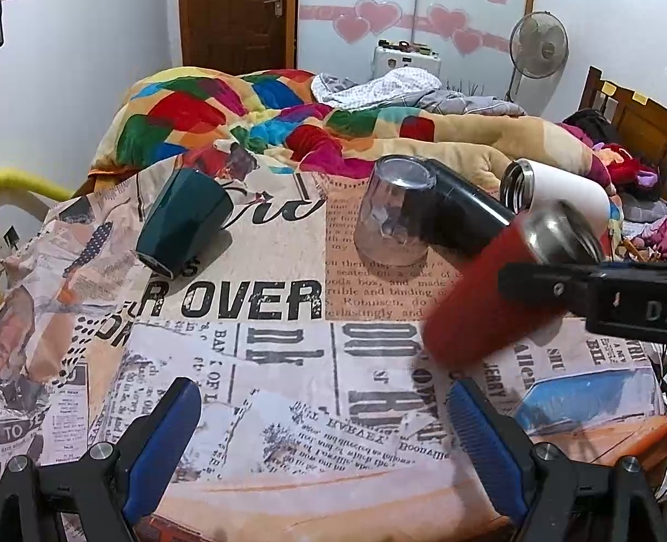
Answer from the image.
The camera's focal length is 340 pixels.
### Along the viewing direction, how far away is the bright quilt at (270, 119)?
Approx. 824 millimeters

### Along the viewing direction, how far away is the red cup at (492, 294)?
Approx. 164 millimeters

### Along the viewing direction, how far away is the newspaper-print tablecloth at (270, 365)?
Approx. 237 millimeters

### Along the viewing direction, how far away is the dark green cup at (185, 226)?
Approx. 273 millimeters

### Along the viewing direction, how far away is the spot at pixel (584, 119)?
Approx. 1084 millimeters

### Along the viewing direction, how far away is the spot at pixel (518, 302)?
Approx. 151 millimeters

